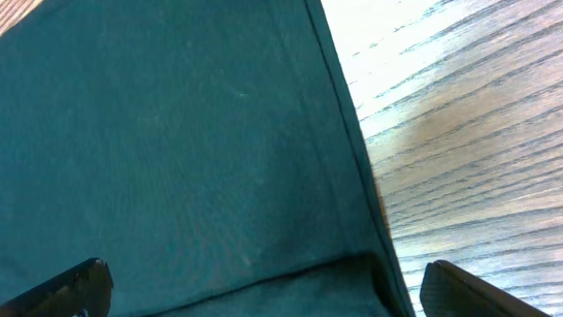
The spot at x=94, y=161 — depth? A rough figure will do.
0.23 m
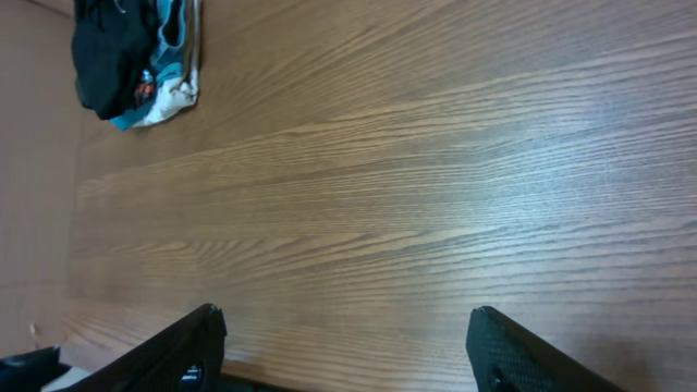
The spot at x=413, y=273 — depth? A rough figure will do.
0.41 m
